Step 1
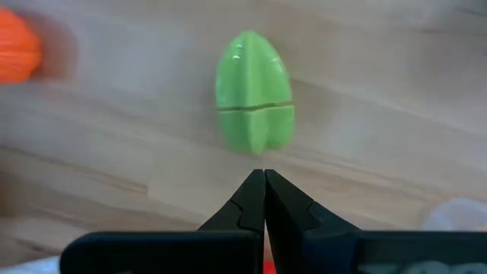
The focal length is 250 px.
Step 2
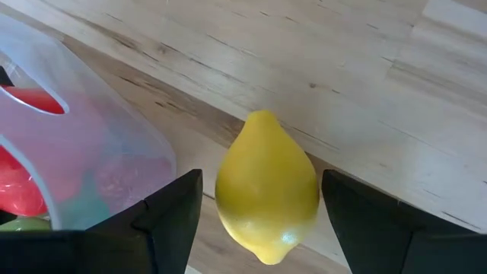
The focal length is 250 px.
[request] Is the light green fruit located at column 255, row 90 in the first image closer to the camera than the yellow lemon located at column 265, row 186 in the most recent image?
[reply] No.
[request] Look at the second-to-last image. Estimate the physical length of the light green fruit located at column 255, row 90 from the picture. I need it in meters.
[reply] About 0.075 meters.
